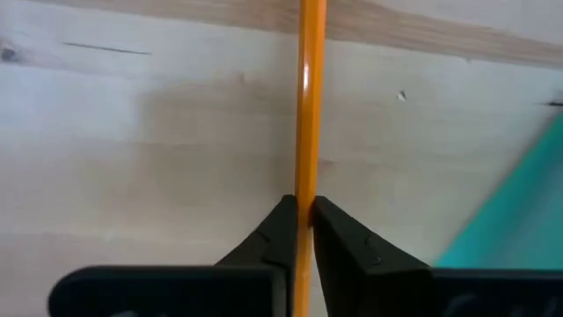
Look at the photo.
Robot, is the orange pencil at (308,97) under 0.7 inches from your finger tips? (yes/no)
No.

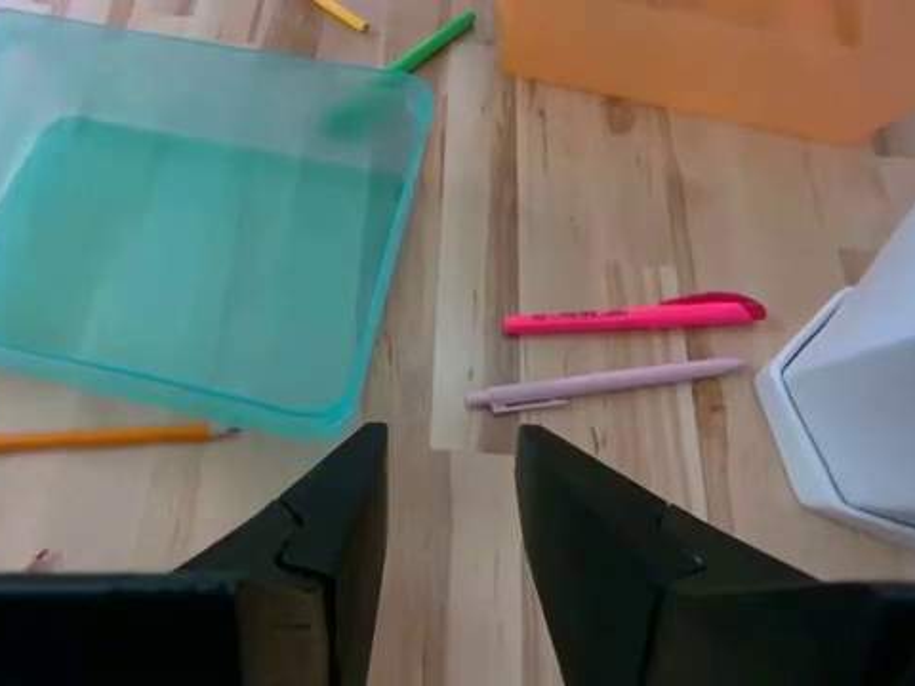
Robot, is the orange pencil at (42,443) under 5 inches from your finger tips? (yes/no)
No.

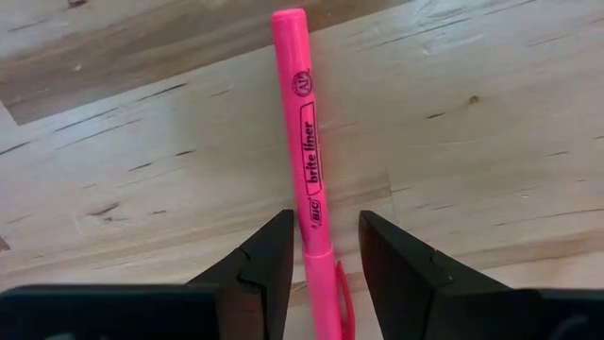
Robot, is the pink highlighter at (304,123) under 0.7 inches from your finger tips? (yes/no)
No.

